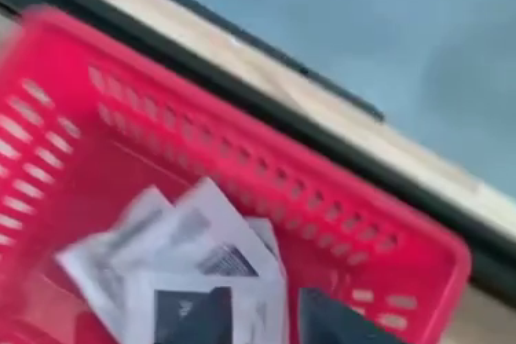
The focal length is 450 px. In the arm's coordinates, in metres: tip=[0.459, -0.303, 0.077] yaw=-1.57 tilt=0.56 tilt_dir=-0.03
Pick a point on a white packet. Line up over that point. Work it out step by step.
White packet: pixel (163, 295)
Where the gripper would land: (252, 310)
Gap right in the image ~ -0.034 m
Gap up in the image ~ 0.005 m
Image right, in the arm's axes = (cos(yaw), sin(yaw)) = (cos(-1.57), sin(-1.57)) = (0.001, -1.000)
Image up, in the arm's axes = (-sin(yaw), cos(yaw)) = (1.000, 0.001)
Move = gap right * image right + gap up * image up = -0.034 * (0.001, -1.000) + 0.005 * (1.000, 0.001) = (0.005, 0.034) m
Target = tip + move = (0.459, -0.303) + (0.005, 0.034) = (0.464, -0.269) m
Length of the move = sqrt(0.005**2 + 0.034**2) = 0.034 m
Lined up before moving (within 0.02 m)? 0.034 >= 0.02, so no
